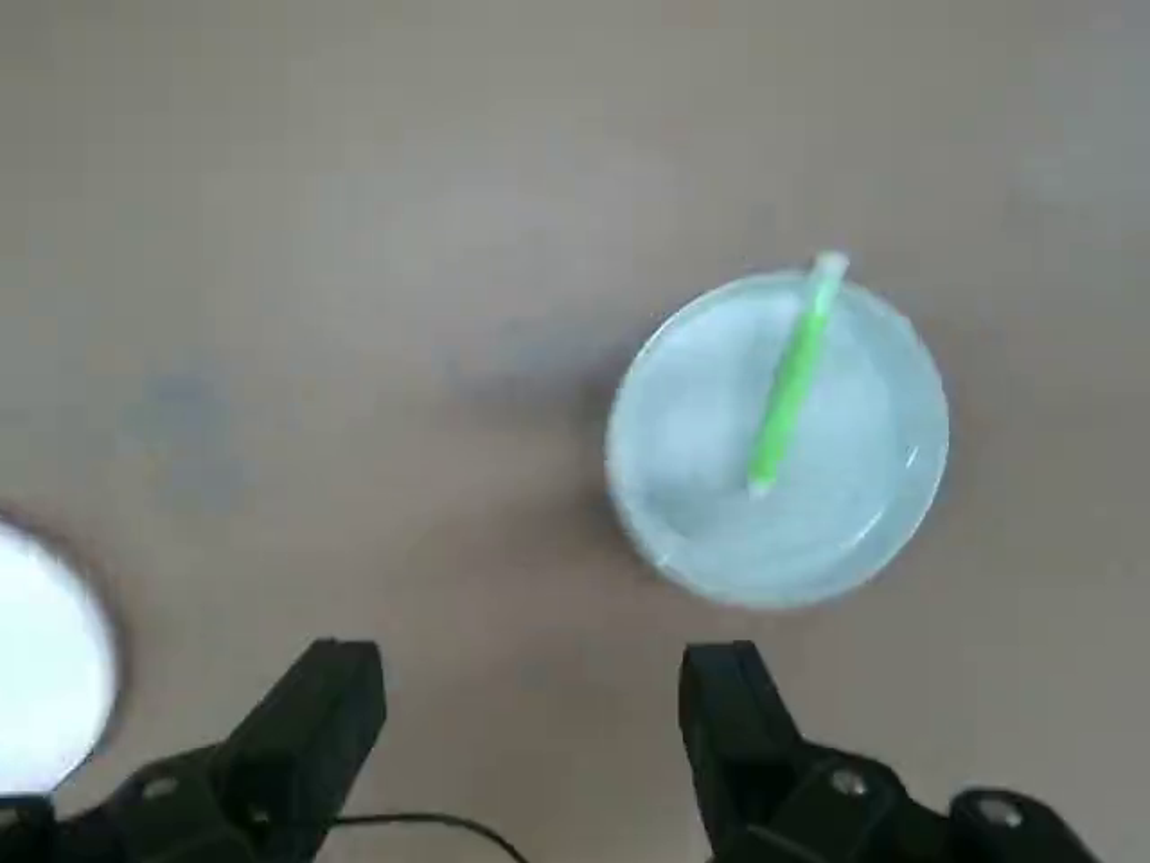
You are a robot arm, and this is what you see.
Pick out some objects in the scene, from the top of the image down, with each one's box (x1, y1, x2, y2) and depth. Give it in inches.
1. green marker: [748, 252, 848, 494], 14.6 in
2. white round plate: [606, 271, 949, 608], 15.5 in
3. white round plate: [0, 521, 117, 796], 16.4 in

